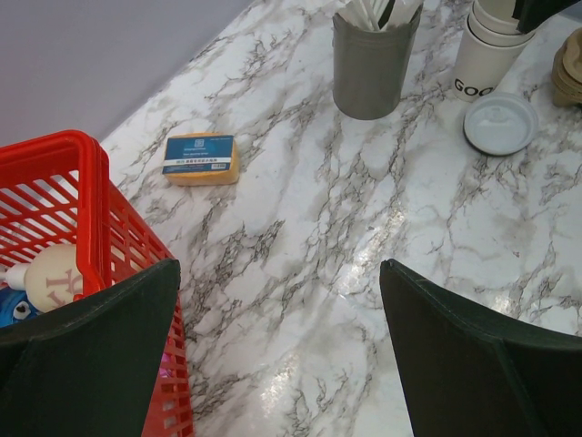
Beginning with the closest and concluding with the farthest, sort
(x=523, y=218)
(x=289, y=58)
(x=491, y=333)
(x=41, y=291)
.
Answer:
(x=491, y=333) → (x=41, y=291) → (x=523, y=218) → (x=289, y=58)

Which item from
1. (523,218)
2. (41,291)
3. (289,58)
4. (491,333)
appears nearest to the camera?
(491,333)

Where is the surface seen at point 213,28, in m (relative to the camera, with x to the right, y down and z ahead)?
(-0.145, -0.351, 0.640)

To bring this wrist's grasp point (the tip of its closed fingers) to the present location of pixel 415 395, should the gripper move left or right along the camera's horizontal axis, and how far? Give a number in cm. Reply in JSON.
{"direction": "right", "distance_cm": 4.4}

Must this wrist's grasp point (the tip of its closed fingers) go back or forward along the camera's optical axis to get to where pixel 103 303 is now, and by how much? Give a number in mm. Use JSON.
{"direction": "back", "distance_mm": 53}

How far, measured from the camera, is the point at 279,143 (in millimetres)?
545

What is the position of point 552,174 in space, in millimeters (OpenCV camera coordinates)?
(354, -66, 481)

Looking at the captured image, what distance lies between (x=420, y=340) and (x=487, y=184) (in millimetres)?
454

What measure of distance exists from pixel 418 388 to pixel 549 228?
0.458 metres

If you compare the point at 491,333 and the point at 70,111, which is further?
the point at 70,111

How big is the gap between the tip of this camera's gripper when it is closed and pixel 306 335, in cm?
31.3

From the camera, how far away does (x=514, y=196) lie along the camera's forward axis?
476 mm

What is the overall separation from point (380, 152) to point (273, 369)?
331mm

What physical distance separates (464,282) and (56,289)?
0.459 metres

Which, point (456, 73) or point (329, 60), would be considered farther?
point (329, 60)

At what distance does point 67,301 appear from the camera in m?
0.357

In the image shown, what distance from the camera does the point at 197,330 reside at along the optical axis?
17.83 inches

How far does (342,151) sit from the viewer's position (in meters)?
0.528

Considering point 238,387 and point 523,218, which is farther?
point 523,218

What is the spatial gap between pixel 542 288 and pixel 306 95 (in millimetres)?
426

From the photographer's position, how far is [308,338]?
0.436 m

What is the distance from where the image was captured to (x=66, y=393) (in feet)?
0.250

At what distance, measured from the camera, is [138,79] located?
580mm

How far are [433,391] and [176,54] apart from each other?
0.662m

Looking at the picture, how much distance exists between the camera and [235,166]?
0.513m

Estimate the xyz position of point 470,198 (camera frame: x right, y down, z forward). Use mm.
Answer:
(241, -34, 481)

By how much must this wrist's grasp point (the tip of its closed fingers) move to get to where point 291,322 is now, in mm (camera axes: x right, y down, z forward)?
(4, 106, 296)
